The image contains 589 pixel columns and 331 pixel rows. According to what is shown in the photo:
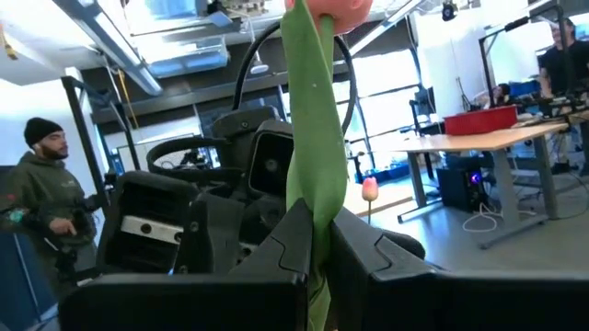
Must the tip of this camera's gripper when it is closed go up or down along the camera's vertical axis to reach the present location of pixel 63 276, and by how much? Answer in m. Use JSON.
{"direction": "down", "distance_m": 0.582}

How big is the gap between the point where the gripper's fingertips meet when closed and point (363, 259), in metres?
0.045

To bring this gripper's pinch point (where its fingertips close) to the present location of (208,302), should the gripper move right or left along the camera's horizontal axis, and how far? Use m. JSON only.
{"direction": "left", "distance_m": 0.020}

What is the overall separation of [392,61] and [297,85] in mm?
5262

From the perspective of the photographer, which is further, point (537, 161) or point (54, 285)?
point (537, 161)

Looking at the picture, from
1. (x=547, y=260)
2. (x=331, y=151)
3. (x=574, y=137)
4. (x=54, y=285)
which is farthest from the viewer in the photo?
(x=574, y=137)

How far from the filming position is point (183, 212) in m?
0.183

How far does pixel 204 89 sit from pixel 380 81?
282.4 cm

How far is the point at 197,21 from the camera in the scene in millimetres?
3494

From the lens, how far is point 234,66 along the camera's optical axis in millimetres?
4829

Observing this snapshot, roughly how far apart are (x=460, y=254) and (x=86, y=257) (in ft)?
8.794

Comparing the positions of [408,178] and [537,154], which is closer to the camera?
[537,154]

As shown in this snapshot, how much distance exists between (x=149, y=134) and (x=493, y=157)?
450.9cm

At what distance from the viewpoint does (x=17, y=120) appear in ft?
10.808

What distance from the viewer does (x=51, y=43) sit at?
3336mm

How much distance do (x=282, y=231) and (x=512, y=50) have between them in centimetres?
453.4

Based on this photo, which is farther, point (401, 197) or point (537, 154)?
point (537, 154)

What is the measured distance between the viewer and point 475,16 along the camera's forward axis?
13.121 ft

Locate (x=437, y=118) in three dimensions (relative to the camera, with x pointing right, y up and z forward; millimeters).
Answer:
(1829, 562, 3769)

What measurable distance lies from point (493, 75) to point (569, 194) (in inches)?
62.53

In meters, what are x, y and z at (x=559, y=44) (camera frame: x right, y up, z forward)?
(2.640, 1.169, 2.939)

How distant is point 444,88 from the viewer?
435.6cm

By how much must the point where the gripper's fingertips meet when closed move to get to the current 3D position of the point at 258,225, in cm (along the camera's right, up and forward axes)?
(-3.2, -2.0, 7.6)

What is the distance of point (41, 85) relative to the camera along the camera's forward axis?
3793mm

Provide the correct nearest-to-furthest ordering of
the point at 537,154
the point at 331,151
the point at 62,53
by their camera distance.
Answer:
the point at 331,151 < the point at 537,154 < the point at 62,53

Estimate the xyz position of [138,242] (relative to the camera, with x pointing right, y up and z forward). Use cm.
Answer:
(-9.3, -4.8, 17.9)

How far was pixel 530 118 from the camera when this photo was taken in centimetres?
291.6
